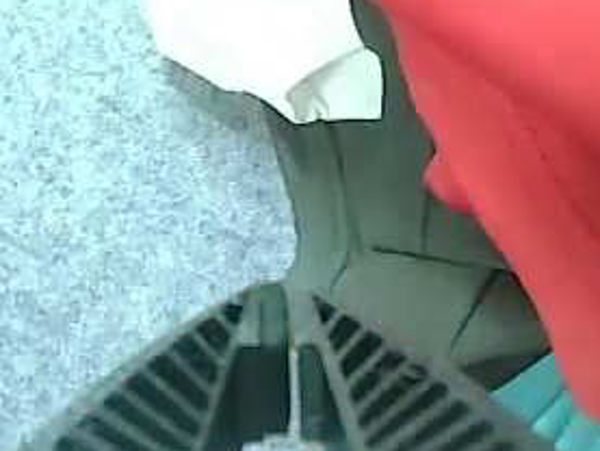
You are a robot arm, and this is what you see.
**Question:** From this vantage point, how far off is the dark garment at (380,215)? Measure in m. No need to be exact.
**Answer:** 0.25 m from the camera.

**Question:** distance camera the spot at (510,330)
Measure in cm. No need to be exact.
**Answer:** The camera is 23 cm from the spot at (510,330).

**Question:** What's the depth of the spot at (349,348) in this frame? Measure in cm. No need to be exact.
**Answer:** Its depth is about 12 cm.

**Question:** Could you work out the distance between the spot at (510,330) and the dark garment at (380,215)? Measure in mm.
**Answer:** Around 44 mm, point to point.

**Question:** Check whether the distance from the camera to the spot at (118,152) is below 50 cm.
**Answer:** Yes.

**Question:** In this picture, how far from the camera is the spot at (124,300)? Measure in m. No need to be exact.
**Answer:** It's about 0.29 m away.

